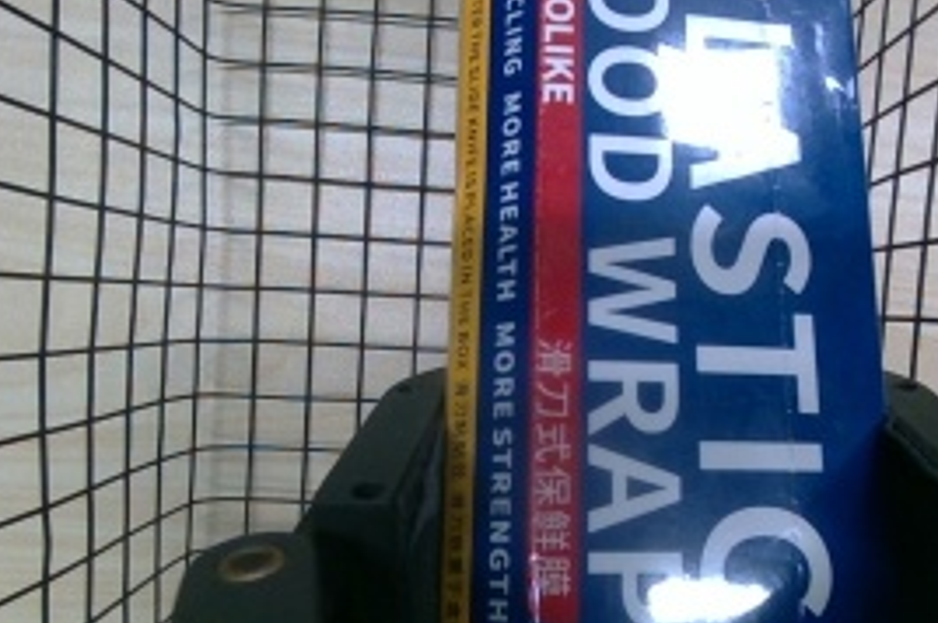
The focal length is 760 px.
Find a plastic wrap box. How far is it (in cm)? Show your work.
Position in the image: (677, 306)
Edge pixels: (477, 374), (880, 374)
Size in pixels = 880 − 477 = 403 px
Actual size ≈ 4.3 cm
Distance = focal length × actual size / size in pixels = 760 × 4.3 / 403 = 8.1 cm
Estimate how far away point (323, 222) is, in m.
0.18
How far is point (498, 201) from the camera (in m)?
0.09
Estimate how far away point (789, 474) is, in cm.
7.8
